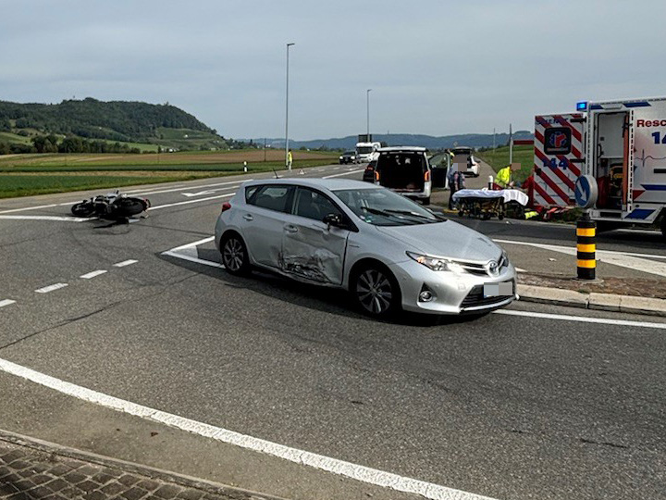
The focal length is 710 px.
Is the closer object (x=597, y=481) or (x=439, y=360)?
(x=597, y=481)

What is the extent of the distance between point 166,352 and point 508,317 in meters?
3.77

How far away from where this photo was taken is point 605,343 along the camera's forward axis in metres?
6.90

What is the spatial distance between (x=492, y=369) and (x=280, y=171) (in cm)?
4827

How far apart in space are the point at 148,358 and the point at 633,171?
11.1m

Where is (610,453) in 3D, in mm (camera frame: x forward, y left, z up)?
(4448, -1739, -1274)

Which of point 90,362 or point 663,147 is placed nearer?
point 90,362

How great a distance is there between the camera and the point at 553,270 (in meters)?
10.8

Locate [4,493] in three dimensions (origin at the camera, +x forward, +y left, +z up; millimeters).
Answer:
(3687, 1686, -1250)

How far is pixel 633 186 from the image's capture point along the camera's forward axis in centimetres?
1413

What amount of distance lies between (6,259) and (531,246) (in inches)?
364

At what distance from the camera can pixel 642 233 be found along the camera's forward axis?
1572 centimetres

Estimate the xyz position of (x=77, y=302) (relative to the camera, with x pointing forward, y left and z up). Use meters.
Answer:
(8.64, 3.08, -0.63)

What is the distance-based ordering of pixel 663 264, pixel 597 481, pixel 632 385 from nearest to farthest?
1. pixel 597 481
2. pixel 632 385
3. pixel 663 264

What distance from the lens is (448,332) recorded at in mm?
7294

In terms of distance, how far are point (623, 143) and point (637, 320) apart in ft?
24.2

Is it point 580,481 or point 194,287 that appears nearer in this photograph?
point 580,481

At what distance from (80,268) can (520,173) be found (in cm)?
2972

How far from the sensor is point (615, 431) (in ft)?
15.7

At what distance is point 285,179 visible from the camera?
10.2 meters

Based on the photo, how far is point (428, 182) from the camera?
862 inches

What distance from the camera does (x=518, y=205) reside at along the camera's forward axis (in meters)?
19.6

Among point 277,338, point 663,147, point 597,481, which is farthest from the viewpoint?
point 663,147
